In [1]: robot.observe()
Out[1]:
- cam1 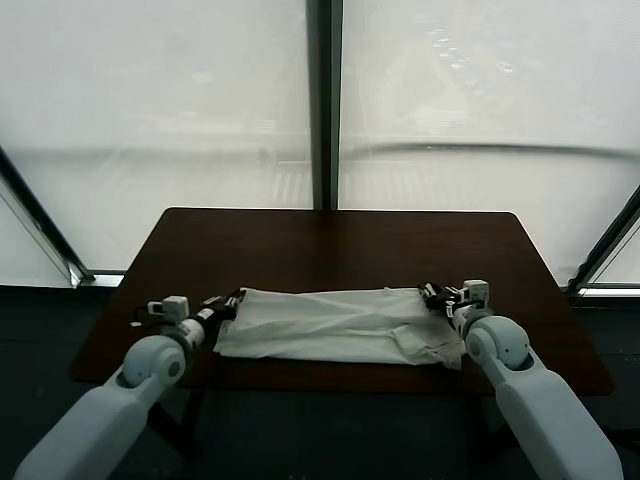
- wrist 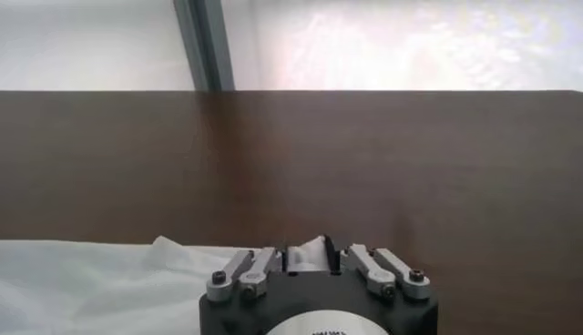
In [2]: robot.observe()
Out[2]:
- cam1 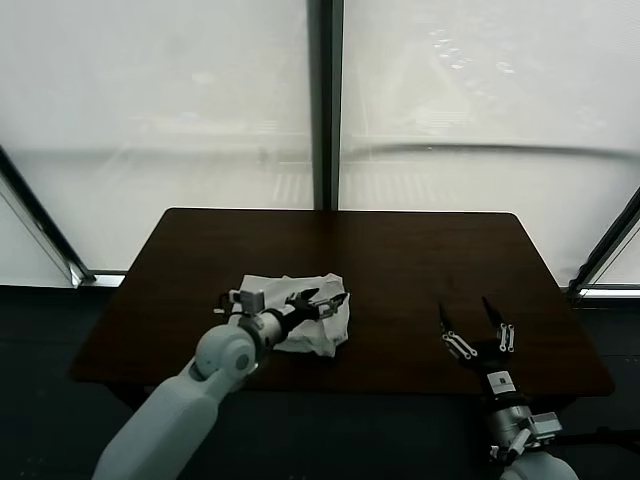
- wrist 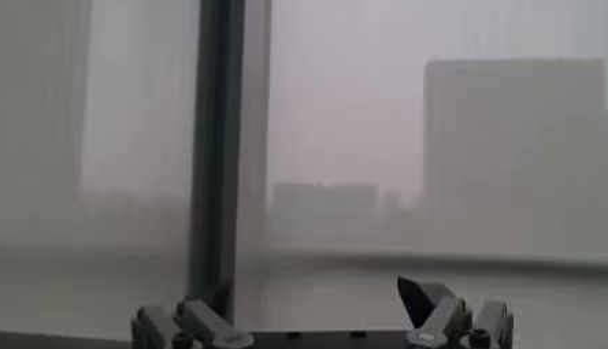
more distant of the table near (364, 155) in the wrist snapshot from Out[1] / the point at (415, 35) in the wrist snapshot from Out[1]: The point at (415, 35) in the wrist snapshot from Out[1].
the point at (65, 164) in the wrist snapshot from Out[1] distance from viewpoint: 0.397 m.
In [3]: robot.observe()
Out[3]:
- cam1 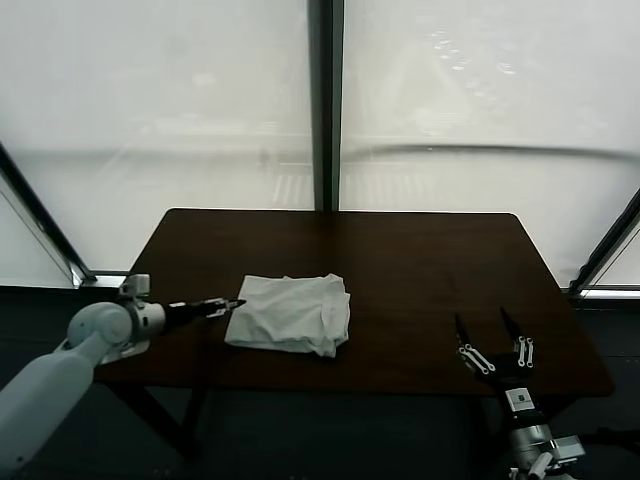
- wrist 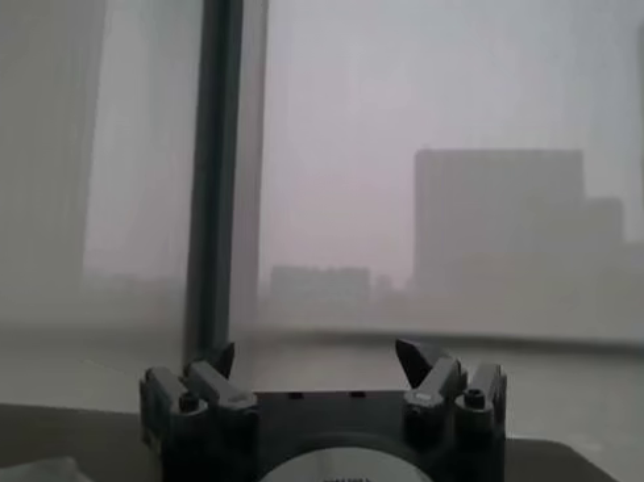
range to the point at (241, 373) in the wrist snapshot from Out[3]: 0.953 m.
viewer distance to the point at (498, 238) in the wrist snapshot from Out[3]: 0.991 m.
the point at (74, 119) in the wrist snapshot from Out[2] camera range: 1.009 m.
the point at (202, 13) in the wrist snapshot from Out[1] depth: 0.651 m.
